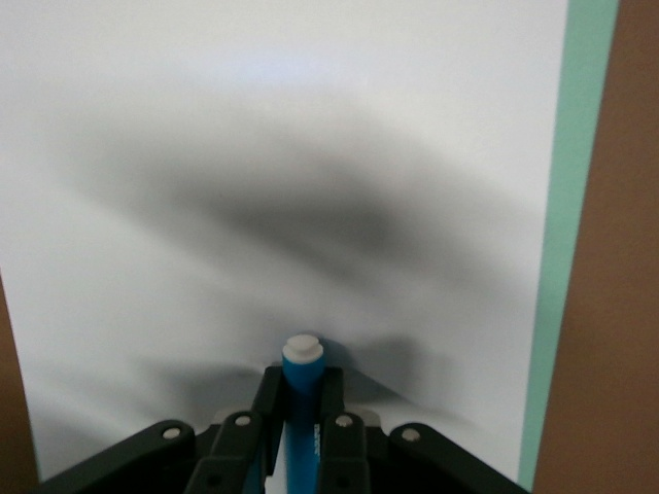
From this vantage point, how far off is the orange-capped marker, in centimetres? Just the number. Orange-capped marker not found.
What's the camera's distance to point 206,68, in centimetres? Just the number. 13.6
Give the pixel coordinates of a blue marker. 304,374
